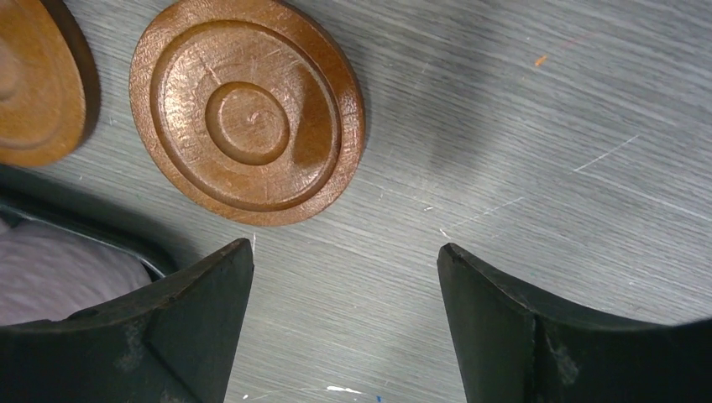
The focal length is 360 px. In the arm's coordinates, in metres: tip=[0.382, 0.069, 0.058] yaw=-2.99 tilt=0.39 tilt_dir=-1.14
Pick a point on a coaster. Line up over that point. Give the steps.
Coaster: pixel (245, 92)
Spot straight below the gripper: (355, 197)
Gap right in the image ≈ -0.048 m
Gap up in the image ≈ 0.055 m
Image right, in the arm's axes = (cos(yaw), sin(yaw)) = (cos(-2.99), sin(-2.99)) = (-0.989, -0.151)
Image up, in the arm's axes = (-sin(yaw), cos(yaw)) = (0.151, -0.989)
Move = gap right × image right + gap up × image up = -0.048 × (-0.989, -0.151) + 0.055 × (0.151, -0.989) = (0.056, -0.047) m
New position = tip + move = (0.382, 0.069) + (0.056, -0.047) = (0.438, 0.022) m
Distance to move = √(0.056² + (-0.047)²) = 0.073 m
Lined up before moving (within 0.02 m)? 0.073 ≥ 0.02, so no
